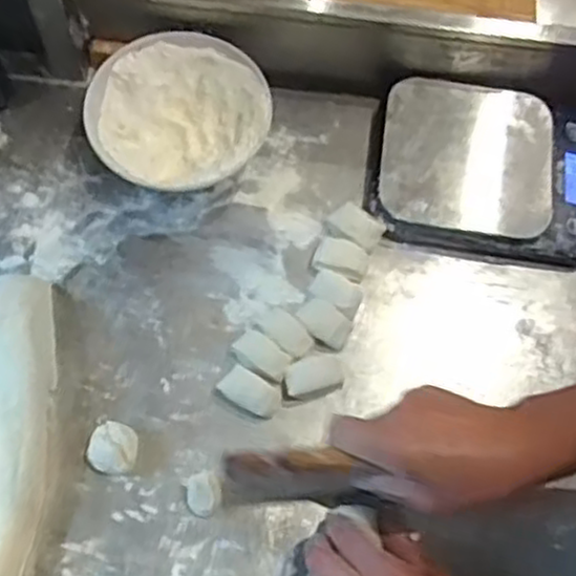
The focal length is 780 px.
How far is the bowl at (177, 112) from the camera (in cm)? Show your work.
Edges: (82, 112), (272, 112)
True size ~ 16.8 cm
Apparent size = 272 - 82 = 190 px
Distance from the camera = focal length * true size / apparent size = 780 * 16.8 / 190 = 69.0 cm
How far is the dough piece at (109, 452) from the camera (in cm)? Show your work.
Edges: (112, 420), (112, 477)
True size ~ 4.3 cm
Apparent size = 477 - 420 = 57 px
Distance from the camera = focal length * true size / apparent size = 780 * 4.3 / 57 = 58.8 cm
